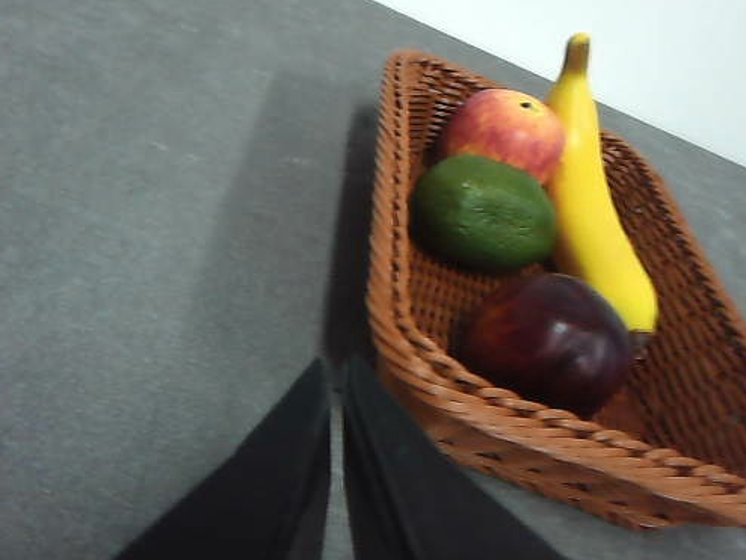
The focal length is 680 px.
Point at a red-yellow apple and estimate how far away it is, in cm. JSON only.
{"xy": [503, 129], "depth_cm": 38.3}
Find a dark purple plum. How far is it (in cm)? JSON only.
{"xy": [548, 340], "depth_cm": 26.2}
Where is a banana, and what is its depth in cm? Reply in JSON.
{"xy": [594, 215], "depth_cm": 38.8}
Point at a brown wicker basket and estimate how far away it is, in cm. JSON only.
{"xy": [523, 430], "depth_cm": 22.0}
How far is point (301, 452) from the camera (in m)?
0.089
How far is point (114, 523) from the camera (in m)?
0.205
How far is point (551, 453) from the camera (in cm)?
22.2
